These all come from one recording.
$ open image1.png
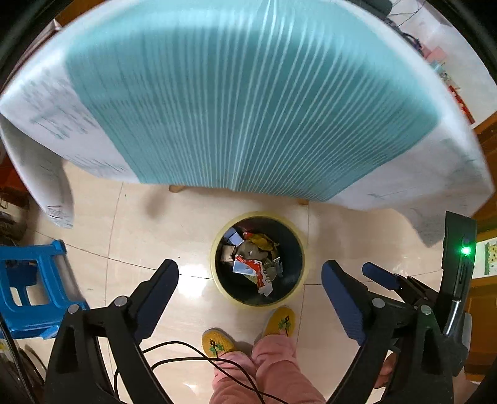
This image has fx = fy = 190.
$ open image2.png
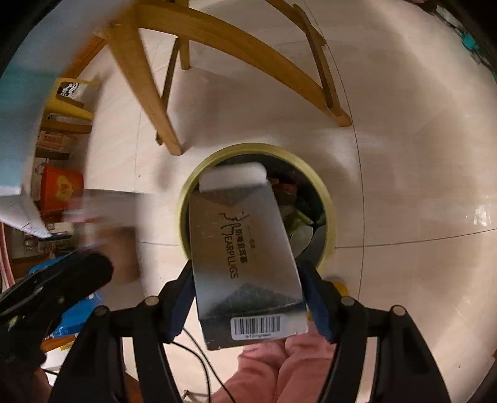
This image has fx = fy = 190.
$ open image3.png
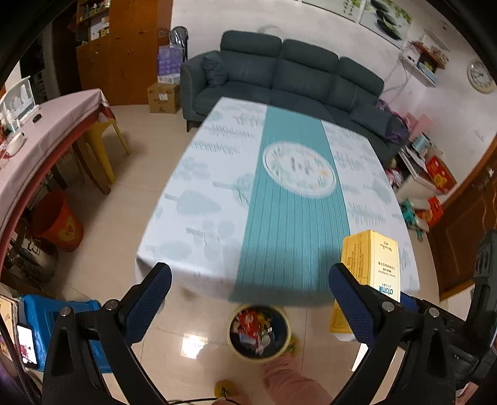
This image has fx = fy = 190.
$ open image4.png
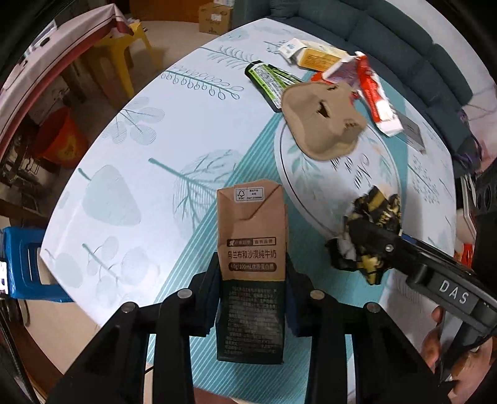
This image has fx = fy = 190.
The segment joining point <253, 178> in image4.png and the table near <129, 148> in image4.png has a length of 14 cm.
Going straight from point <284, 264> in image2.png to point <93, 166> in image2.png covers 121 cm.
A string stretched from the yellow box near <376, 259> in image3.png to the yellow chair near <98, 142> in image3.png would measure 141 cm.
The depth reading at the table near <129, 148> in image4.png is 17 cm.
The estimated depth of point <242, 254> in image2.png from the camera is 11 cm.
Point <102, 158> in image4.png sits 17 cm from the camera.
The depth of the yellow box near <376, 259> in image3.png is 16 cm.
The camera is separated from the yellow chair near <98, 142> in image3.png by 90 cm.
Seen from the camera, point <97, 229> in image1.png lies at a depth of 61 cm.
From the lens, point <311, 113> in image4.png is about 16 cm away.
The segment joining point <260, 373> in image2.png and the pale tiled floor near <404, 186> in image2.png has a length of 59 cm.
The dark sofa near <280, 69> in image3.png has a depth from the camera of 149 cm.
